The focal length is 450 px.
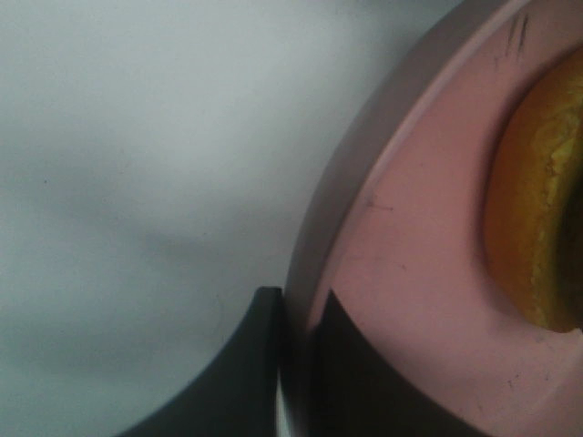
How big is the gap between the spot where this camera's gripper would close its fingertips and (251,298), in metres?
0.098

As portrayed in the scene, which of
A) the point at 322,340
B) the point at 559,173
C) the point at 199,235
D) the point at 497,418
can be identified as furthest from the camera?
the point at 199,235

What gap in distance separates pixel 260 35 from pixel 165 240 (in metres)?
0.092

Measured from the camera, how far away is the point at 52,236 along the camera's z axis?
6.82 inches

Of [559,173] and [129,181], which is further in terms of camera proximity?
[129,181]

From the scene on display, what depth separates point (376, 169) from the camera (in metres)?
0.090

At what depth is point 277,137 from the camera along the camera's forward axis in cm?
19.6

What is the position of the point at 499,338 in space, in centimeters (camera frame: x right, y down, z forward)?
(7.1, 4.7, 15.6)

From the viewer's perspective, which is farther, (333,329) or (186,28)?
(186,28)

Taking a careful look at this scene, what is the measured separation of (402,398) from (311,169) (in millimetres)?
146

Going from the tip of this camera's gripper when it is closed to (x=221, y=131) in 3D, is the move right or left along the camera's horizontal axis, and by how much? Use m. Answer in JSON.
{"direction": "left", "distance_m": 0.028}

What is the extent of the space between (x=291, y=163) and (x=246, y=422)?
14.9 cm

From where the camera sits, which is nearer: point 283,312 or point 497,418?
point 283,312

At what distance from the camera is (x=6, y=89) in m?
0.154

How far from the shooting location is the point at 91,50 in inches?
6.40

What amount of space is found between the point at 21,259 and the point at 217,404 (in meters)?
0.137

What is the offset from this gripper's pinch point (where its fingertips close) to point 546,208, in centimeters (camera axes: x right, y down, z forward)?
(6.9, -2.9, 0.4)

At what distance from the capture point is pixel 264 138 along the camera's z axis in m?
0.194

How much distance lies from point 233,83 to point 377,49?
0.070 metres

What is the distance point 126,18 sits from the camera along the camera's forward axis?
0.539 feet

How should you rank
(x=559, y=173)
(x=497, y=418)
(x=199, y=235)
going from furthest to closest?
(x=199, y=235) → (x=497, y=418) → (x=559, y=173)

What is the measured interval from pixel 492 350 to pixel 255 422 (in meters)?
0.121

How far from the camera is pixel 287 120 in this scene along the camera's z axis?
0.196 metres

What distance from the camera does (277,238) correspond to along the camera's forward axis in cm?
21.2

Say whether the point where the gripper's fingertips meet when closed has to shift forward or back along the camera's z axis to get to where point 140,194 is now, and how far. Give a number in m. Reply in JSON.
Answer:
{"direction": "forward", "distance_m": 0.060}

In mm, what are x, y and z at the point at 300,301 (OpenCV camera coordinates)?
(2, 22, 98)

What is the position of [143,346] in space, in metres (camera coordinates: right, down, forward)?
(-0.065, 0.064, 0.203)
